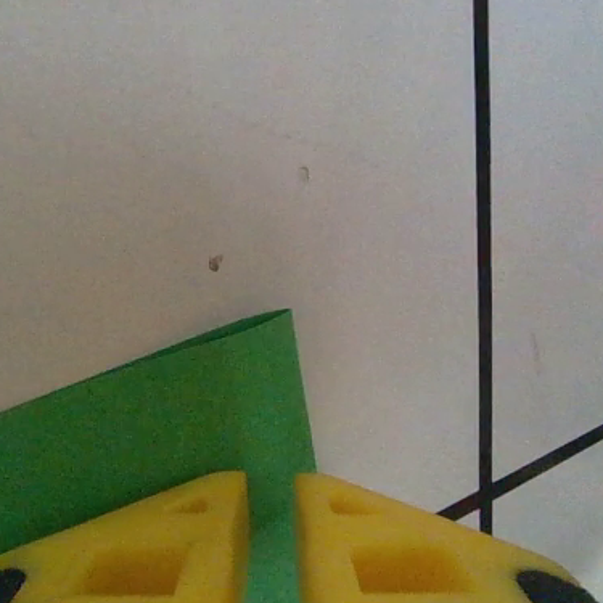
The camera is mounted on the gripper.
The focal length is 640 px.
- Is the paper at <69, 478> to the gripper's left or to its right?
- Left.
